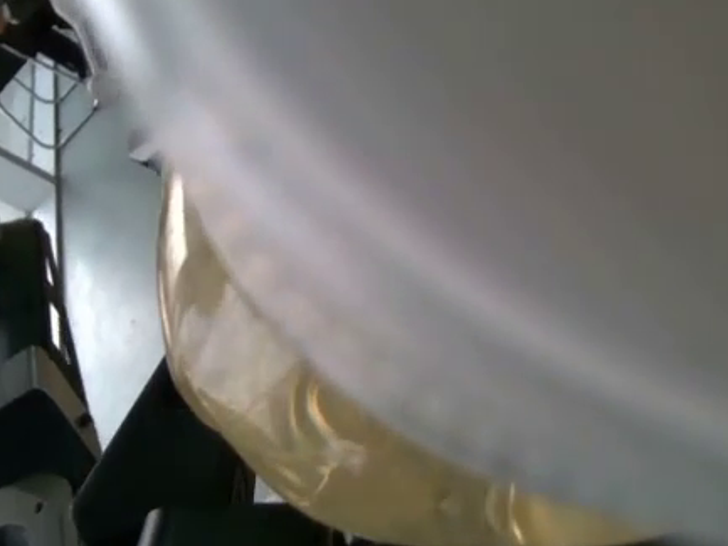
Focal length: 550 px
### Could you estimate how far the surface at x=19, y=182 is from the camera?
264.9 centimeters or so.

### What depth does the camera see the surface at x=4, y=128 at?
Depth: 281.2 centimeters.

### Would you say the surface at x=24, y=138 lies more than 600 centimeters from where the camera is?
No.

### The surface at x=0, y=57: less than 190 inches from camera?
Yes.

